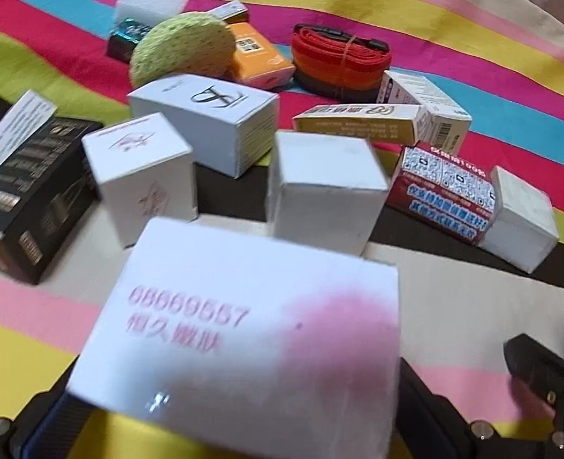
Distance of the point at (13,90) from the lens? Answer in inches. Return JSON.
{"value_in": 6.1}

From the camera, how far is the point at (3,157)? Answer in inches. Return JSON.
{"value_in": 5.3}

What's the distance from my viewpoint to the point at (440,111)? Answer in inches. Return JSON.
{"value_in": 7.6}

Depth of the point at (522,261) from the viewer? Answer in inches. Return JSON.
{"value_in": 6.6}

